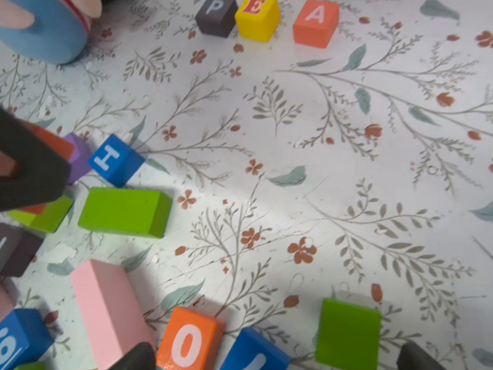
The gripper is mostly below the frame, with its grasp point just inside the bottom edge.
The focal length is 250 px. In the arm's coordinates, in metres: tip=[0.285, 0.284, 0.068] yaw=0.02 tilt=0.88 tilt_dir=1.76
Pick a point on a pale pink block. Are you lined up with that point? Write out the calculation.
Pale pink block: pixel (111, 313)
Where the gripper would land if lowered vertically: (297, 351)
Error right in the image ≈ -0.100 m
Error up in the image ≈ 0.017 m
Image right, in the arm's axes = (cos(yaw), sin(yaw)) = (cos(0.02), sin(0.02)) = (1.000, 0.020)
Image up, in the arm's axes = (-sin(yaw), cos(yaw)) = (-0.020, 1.000)
Move = error right × image right + error up × image up = -0.100 × (1.000, 0.020) + 0.017 × (-0.020, 1.000) = (-0.100, 0.015) m
Target = tip + move = (0.285, 0.284) + (-0.100, 0.015) = (0.185, 0.299) m
Distance to move = √((-0.100)² + 0.015²) = 0.101 m
Lined up (within 0.02 m)? 0.101 ≥ 0.02, so no
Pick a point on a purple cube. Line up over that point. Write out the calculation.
Purple cube: pixel (81, 158)
Where the gripper would land if lowered vertically: (297, 351)
Error right in the image ≈ -0.170 m
Error up in the image ≈ 0.129 m
Image right, in the arm's axes = (cos(yaw), sin(yaw)) = (cos(0.02), sin(0.02)) = (1.000, 0.020)
Image up, in the arm's axes = (-sin(yaw), cos(yaw)) = (-0.020, 1.000)
Move = error right × image right + error up × image up = -0.170 × (1.000, 0.020) + 0.129 × (-0.020, 1.000) = (-0.173, 0.126) m
Target = tip + move = (0.285, 0.284) + (-0.173, 0.126) = (0.112, 0.410) m
Distance to move = √((-0.173)² + 0.126²) = 0.214 m
Lined up before moving (within 0.02 m)? 0.214 ≥ 0.02, so no
